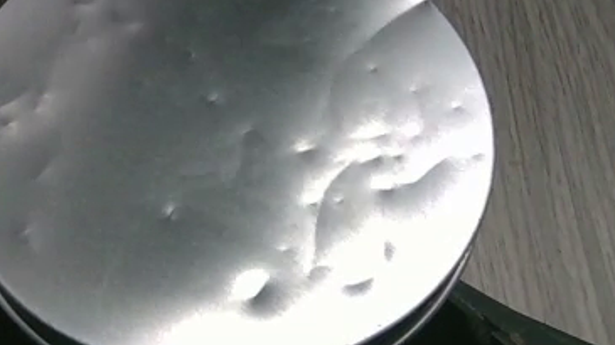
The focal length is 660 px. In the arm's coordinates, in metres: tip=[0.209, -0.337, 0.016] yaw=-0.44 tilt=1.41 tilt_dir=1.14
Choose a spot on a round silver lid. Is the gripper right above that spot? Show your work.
Round silver lid: pixel (223, 137)
Where the gripper would land: (222, 272)
Error right in the picture ~ 0.004 m
Error up in the picture ~ -0.006 m (as if seen from straight overhead; perspective puts the point's pixel above the landing spot)
Picture right, in the arm's axes = (cos(yaw), sin(yaw)) = (cos(-0.44), sin(-0.44)) = (0.905, -0.426)
Picture up, in the arm's axes = (-sin(yaw), cos(yaw)) = (0.426, 0.905)
Move = error right * picture right + error up * picture up = 0.004 * (0.905, -0.426) + (-0.006) * (0.426, 0.905) = (0.001, -0.007) m
New position = tip + move = (0.209, -0.337) + (0.001, -0.007) = (0.210, -0.344) m
Length of the move = sqrt(0.001**2 + (-0.007)**2) = 0.007 m
Lined up (within 0.02 m)? 0.007 < 0.02, so yes
